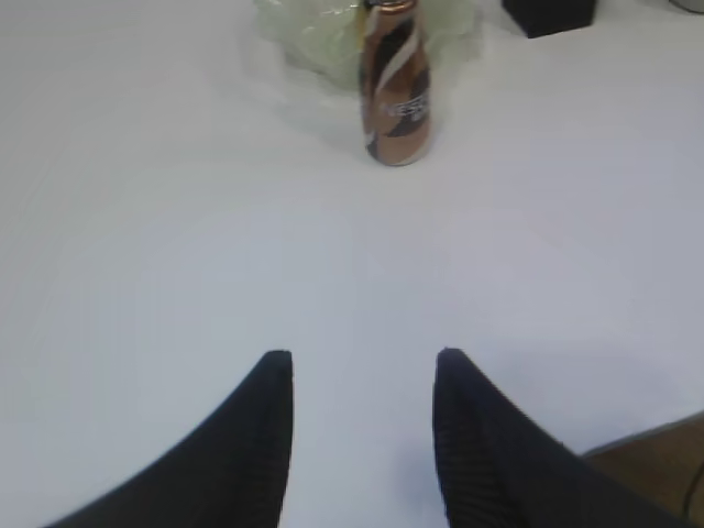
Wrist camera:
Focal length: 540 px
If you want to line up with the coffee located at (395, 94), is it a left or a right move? right
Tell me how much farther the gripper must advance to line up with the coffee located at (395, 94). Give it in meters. 0.322
